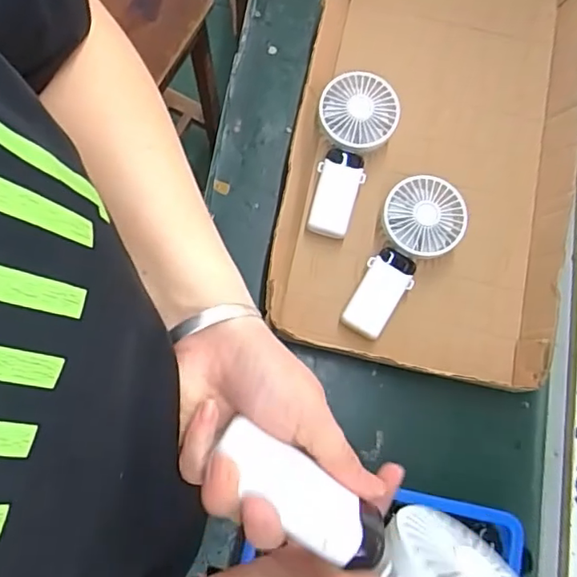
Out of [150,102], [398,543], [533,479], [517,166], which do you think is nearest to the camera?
[398,543]

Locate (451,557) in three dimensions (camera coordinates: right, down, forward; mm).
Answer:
(81, 133, 276)

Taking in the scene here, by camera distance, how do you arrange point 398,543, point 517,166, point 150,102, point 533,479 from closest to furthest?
point 398,543, point 150,102, point 533,479, point 517,166

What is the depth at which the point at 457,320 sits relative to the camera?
0.608 metres

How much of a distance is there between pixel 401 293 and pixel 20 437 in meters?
0.451

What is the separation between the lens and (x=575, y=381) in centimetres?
58.0

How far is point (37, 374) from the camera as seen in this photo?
19.2cm

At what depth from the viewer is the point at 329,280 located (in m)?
0.616

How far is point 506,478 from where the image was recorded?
56.2cm

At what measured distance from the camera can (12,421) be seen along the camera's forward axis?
18.7 cm

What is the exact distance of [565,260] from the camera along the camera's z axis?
0.577 m

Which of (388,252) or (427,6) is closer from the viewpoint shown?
(388,252)

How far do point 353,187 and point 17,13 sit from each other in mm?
404

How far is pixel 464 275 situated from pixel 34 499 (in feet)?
1.712

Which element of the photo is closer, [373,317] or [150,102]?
[150,102]

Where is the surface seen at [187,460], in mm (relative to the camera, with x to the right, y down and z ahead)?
(-50, 86, 277)

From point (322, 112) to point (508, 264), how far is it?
10.37 inches

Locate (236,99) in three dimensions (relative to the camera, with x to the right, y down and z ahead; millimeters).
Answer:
(-61, -223, 656)

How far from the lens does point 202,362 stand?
0.290 m

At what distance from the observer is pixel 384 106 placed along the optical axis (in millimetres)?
613

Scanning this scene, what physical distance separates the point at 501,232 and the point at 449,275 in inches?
2.93

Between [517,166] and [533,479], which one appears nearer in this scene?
[533,479]
